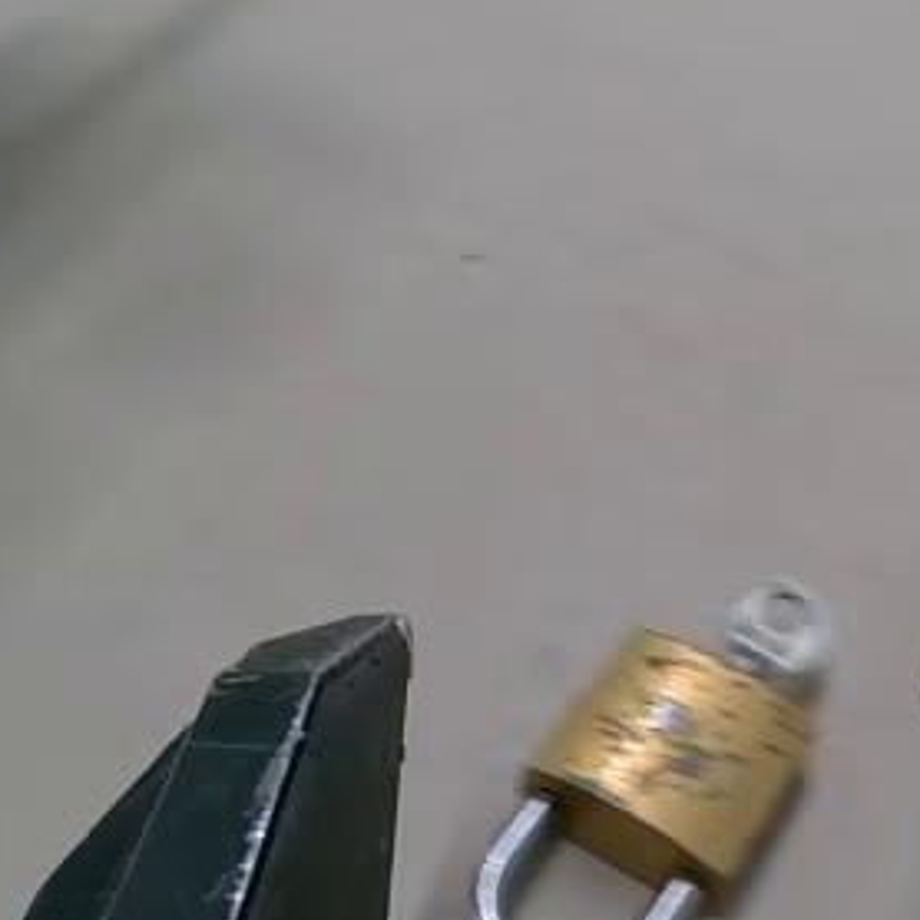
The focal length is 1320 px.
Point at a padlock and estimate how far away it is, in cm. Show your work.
Position in the image: (670, 772)
Edge pixels: (562, 723), (764, 844)
Apparent size = sqrt((764 - 562)**2 + (844 - 723)**2) = 235 px
Actual size ~ 2.4 cm
Distance = focal length * actual size / apparent size = 1320 * 2.4 / 235 = 13.5 cm
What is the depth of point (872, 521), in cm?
17.8
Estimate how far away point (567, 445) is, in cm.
18.1
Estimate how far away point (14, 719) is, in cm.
14.0
